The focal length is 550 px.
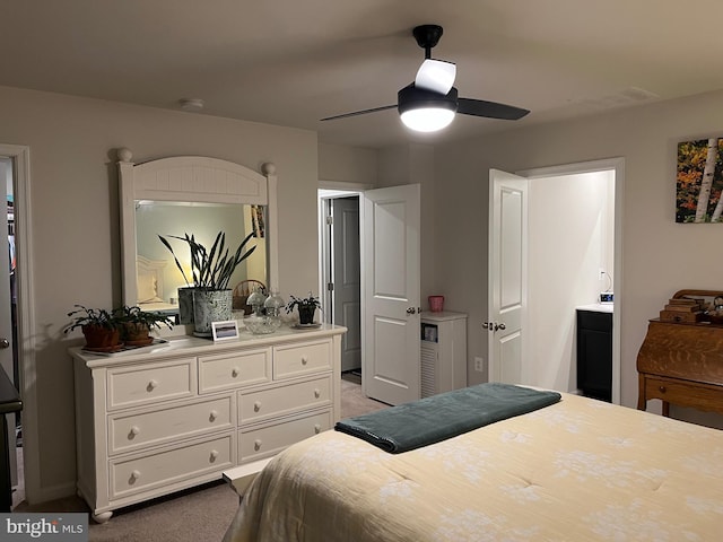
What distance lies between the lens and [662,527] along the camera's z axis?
144 cm

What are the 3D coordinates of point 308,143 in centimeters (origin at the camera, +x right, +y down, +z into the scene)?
(-40, -96, 418)

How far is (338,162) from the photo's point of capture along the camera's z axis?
4.77 metres

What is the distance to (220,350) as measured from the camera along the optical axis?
3258mm

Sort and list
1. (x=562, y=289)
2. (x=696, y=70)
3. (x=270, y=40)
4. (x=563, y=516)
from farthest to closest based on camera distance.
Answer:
(x=562, y=289) → (x=696, y=70) → (x=270, y=40) → (x=563, y=516)

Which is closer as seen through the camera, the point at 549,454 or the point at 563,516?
the point at 563,516

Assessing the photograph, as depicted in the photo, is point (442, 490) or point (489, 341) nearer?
point (442, 490)

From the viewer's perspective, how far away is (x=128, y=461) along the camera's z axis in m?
2.96

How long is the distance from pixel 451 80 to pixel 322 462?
1522mm

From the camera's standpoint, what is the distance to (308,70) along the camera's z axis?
2.73 metres

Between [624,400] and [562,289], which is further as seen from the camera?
[562,289]

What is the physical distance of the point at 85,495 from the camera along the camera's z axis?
10.1 ft

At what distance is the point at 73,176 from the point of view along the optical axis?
3193 mm

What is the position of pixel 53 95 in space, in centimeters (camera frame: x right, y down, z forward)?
(-173, -99, 312)

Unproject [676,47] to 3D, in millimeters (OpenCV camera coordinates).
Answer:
(1398, -991, 2461)

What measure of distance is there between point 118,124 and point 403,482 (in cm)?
274

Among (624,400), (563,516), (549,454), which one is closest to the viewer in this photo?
(563,516)

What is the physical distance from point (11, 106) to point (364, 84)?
75.2 inches

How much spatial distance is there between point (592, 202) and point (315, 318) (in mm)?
2801

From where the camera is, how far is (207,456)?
3.24 meters

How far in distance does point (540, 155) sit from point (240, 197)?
7.27 feet

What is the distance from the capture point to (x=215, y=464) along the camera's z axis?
3.27 meters

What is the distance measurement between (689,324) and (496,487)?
6.83 feet
